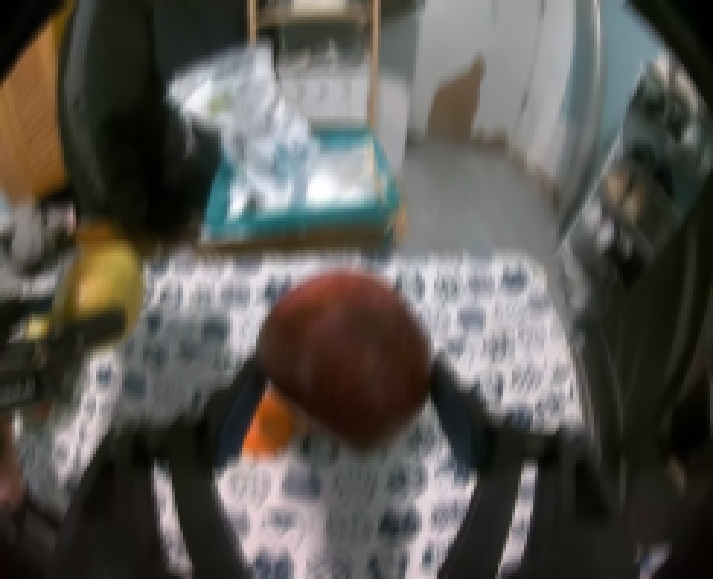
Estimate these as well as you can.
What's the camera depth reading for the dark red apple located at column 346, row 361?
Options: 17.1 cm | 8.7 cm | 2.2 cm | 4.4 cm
8.7 cm
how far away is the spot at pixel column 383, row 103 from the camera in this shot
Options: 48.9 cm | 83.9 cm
83.9 cm
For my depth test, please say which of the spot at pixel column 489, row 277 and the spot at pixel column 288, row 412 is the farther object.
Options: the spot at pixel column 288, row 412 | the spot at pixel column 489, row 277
the spot at pixel column 489, row 277
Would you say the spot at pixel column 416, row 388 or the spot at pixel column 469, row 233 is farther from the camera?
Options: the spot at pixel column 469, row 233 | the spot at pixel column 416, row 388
the spot at pixel column 469, row 233
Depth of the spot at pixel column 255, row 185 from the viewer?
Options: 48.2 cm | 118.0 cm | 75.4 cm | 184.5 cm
48.2 cm
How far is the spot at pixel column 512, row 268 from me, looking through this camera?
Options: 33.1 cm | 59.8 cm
33.1 cm
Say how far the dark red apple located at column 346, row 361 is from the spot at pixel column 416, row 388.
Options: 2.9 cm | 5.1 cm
2.9 cm
